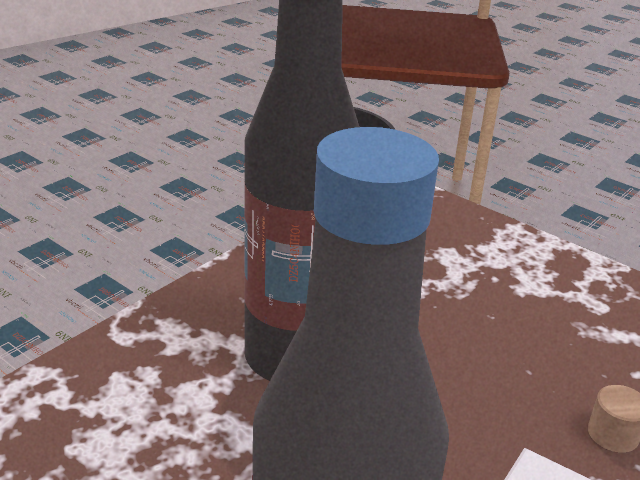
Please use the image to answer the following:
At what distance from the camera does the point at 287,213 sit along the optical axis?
406 millimetres

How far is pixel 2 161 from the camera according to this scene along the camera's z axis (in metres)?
2.283

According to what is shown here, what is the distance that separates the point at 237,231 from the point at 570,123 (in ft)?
4.107

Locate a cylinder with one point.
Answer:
(616, 418)

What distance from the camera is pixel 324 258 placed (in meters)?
0.210

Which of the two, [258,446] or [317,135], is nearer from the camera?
[258,446]

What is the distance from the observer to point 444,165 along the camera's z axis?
239.6 cm

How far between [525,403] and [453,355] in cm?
5.2

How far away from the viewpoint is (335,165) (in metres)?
0.197

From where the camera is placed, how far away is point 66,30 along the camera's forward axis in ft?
10.208

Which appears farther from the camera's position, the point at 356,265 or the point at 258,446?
the point at 258,446

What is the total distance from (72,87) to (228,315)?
7.872 ft

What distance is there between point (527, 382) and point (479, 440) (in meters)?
0.058

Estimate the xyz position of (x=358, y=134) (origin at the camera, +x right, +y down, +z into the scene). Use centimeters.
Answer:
(1.0, -2.7, 21.2)

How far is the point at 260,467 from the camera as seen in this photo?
24.6cm

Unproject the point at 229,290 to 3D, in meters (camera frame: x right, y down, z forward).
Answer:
(-0.059, 0.033, 0.539)

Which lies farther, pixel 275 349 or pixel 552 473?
pixel 275 349

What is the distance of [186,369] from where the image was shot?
474mm
